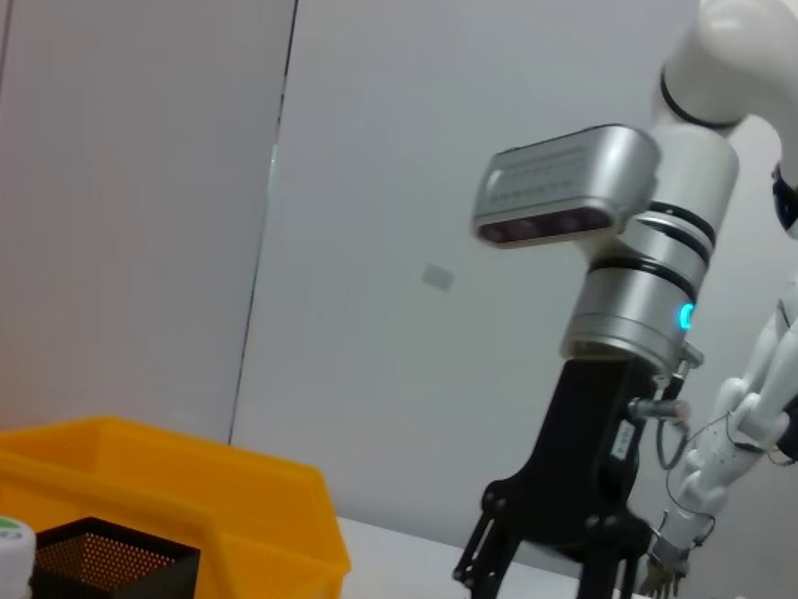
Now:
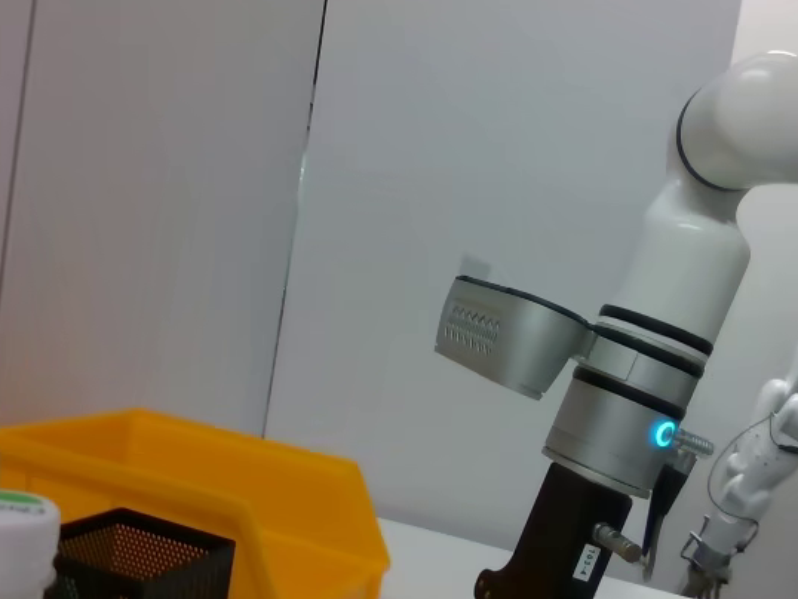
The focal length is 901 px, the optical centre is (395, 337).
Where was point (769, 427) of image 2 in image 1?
[726, 425]
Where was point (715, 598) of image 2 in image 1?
[674, 591]
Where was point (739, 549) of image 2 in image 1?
[697, 543]
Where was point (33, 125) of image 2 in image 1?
[4, 142]
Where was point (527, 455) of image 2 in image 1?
[487, 458]
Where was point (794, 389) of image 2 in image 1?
[750, 388]
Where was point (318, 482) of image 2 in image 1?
[281, 489]
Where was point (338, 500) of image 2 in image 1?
[301, 506]
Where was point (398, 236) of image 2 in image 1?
[363, 244]
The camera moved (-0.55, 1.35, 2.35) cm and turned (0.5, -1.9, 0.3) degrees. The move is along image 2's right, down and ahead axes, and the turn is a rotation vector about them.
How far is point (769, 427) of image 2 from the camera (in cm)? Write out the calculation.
Same point in image 1: (726, 425)
Lens distortion: small
Corrected for the turn = (726, 425) rotated by (-0.5, 1.9, -0.3) degrees = (761, 432)
Parallax in x = 761 - 769 = -8 px, too small to triangulate
Estimated depth ~ 195.4 cm
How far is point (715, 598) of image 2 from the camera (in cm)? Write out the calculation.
Same point in image 1: (674, 591)
Lens distortion: small
Corrected for the turn = (674, 591) rotated by (-0.5, 1.9, -0.3) degrees = (709, 601)
Parallax in x = 709 - 715 = -6 px, too small to triangulate
Estimated depth ~ 223.5 cm
